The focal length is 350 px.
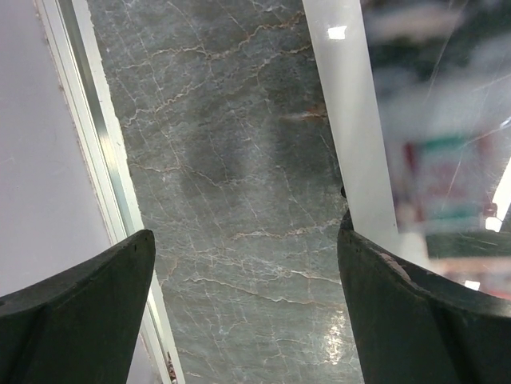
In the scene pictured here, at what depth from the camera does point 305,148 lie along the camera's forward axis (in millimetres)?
137

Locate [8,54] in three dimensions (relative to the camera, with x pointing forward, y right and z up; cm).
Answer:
(19.2, -14.1, 7.8)

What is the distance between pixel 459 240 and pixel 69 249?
0.25 m

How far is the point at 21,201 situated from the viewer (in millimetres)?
213

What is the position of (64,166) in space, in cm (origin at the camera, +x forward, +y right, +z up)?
(23.9, -13.4, 1.8)

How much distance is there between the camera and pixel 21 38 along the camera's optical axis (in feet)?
0.65

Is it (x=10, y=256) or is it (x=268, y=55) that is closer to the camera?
(x=268, y=55)

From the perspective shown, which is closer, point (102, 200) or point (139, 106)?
point (139, 106)

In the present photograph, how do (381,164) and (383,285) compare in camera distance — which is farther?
(381,164)

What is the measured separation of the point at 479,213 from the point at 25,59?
0.25 m

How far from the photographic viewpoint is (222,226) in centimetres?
17.4

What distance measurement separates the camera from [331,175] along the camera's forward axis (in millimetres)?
139

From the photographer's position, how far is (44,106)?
8.62 inches

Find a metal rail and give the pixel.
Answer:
(100, 160)

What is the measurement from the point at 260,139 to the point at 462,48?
0.07 metres

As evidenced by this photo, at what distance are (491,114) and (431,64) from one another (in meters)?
0.03

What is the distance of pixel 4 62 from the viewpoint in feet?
0.63

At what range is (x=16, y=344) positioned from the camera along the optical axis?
5.9 centimetres
